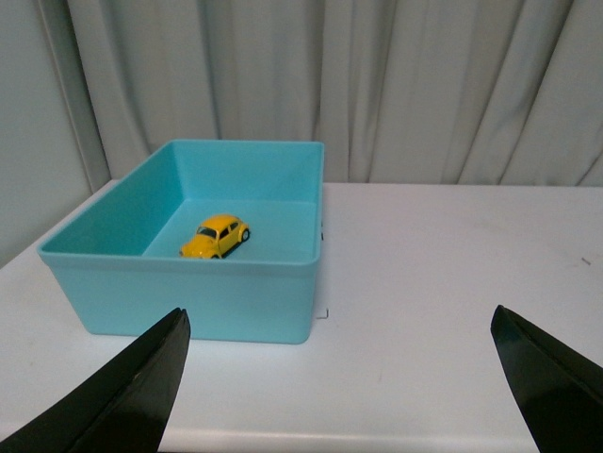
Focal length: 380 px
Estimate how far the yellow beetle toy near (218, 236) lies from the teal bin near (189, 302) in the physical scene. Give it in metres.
0.143
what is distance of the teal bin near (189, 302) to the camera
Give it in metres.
0.335
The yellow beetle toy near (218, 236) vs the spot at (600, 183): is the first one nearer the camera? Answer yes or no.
Yes
